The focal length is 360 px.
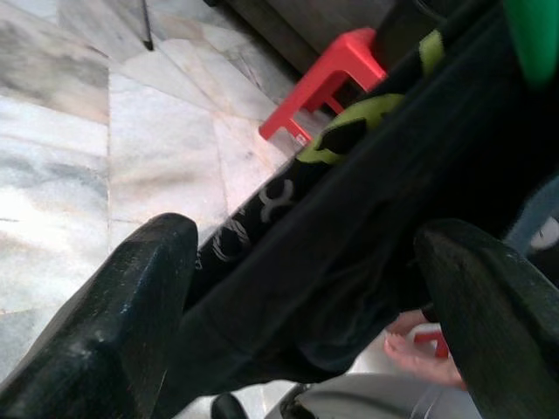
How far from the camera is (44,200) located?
784 mm

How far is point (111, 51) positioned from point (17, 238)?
0.679 m

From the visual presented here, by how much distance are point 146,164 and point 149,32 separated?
52.1cm

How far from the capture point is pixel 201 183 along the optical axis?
1.015m

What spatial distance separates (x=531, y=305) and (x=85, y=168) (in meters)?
0.975

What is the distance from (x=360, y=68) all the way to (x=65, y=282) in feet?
3.003

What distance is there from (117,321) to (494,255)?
74mm

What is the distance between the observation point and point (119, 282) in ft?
0.205

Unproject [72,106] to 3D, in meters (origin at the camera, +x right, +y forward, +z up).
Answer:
(-0.564, 0.937, 0.275)

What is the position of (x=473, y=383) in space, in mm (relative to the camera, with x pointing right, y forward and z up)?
(41, 75, -37)

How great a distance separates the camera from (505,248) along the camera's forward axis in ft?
0.249

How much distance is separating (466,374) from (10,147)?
1.004 meters

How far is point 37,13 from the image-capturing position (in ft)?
3.415

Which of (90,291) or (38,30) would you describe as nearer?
(90,291)

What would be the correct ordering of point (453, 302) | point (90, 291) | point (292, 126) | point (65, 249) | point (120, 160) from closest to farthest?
point (90, 291) < point (453, 302) < point (65, 249) < point (120, 160) < point (292, 126)

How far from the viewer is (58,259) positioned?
0.738 metres

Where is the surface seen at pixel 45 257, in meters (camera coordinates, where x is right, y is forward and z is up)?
(-0.492, 0.727, -0.101)

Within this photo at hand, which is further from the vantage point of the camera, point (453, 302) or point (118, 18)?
point (118, 18)

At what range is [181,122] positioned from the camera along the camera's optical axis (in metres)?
1.097

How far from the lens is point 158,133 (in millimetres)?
1032

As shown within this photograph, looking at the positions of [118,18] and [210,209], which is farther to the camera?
[118,18]

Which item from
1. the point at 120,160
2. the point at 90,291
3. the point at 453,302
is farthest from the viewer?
the point at 120,160

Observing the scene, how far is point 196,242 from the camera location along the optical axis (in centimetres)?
10.2
